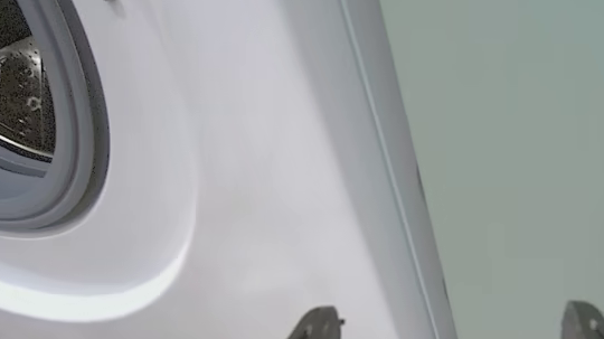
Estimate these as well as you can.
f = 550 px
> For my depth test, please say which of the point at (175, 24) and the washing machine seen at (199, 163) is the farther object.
washing machine seen at (199, 163)
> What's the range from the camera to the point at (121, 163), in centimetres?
37.6
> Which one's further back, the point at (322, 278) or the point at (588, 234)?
point at (322, 278)
